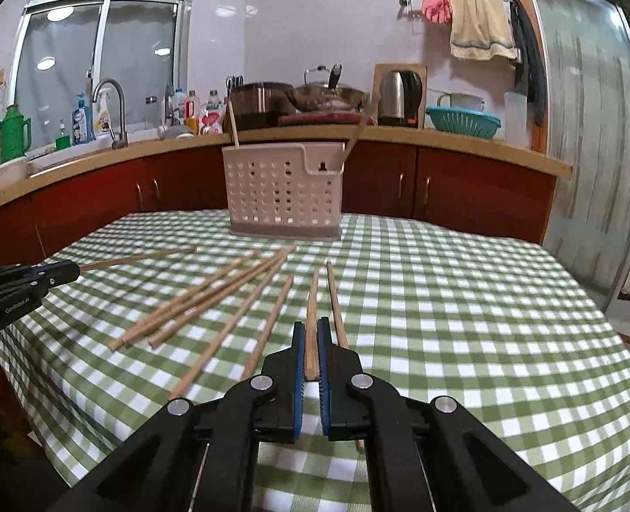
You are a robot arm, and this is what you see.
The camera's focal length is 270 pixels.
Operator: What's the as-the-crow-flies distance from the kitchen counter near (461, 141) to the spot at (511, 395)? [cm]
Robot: about 57.3 cm
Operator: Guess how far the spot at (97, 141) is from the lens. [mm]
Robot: about 920 mm
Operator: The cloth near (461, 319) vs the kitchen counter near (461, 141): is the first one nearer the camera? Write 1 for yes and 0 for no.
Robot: 1
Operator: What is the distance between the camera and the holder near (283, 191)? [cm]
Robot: about 38.7 cm
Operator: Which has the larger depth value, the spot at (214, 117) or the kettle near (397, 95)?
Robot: the spot at (214, 117)
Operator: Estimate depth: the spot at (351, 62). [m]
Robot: about 1.103 m
